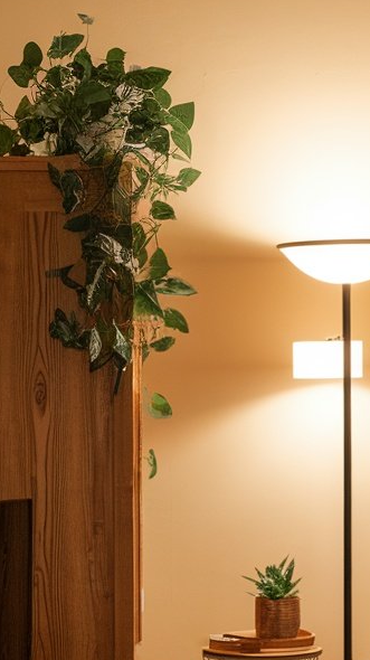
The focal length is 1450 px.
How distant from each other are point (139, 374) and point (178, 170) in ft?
2.95

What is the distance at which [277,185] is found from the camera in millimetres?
5420

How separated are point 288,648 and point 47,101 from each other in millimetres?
1961

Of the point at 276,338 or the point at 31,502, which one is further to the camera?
the point at 276,338

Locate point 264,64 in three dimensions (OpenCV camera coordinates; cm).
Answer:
(29, -96, 543)

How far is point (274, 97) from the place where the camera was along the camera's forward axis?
5423 millimetres

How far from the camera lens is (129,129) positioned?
4.59 m

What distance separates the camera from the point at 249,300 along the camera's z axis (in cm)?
538

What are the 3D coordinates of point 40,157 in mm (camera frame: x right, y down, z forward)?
(-446, -531, 4635)

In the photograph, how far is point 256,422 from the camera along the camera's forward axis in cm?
534

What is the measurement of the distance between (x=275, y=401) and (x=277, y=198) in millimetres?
743

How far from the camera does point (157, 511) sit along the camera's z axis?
5.32 m

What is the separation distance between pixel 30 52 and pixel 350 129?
1.29 m

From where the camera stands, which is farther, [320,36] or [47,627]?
[320,36]

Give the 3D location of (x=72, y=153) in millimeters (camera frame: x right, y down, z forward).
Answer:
(-346, -538, 4603)

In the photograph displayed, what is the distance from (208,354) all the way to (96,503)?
106 cm

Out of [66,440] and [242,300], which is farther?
[242,300]

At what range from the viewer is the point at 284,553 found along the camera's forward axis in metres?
5.29

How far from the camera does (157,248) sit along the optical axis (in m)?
5.12

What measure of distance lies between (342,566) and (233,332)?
947mm

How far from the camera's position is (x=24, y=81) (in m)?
4.73
